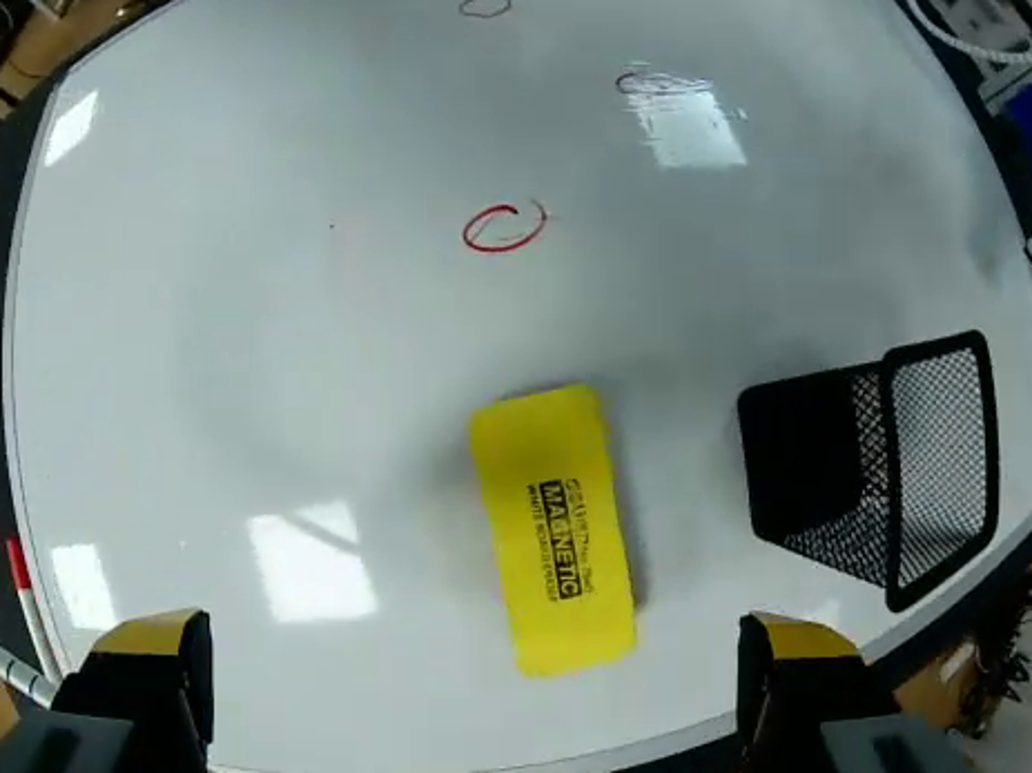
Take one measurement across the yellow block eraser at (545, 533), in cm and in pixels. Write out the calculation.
Real size ~ 4.7 cm
Endpoints: (494, 545), (618, 518)
Size in the image = sqrt((618 - 494)**2 + (545 - 518)**2) = 127 px
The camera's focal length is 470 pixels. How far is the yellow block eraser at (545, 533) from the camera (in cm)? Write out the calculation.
Distance from the camera = focal length * real size / size in the image = 470 * 4.7 / 127 = 17.4 cm
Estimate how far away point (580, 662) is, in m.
0.16
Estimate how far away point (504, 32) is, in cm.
20.0
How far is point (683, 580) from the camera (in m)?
0.19
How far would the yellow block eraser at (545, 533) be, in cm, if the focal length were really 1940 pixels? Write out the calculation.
Distance from the camera = focal length * real size / size in the image = 1940 * 4.7 / 127 = 71.8 cm
